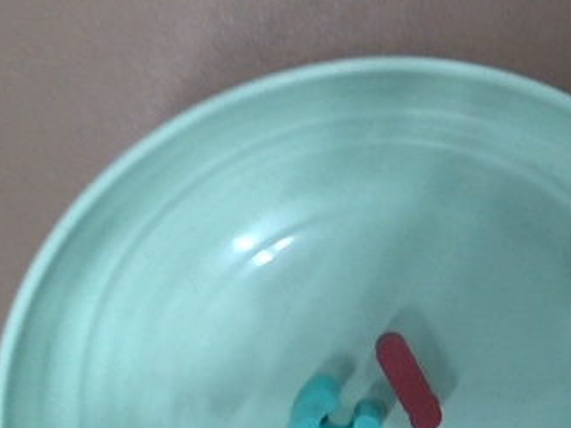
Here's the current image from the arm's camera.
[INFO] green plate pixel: column 156, row 249
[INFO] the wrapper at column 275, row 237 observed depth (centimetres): wrapper not found
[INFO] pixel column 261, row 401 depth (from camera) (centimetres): 18.4
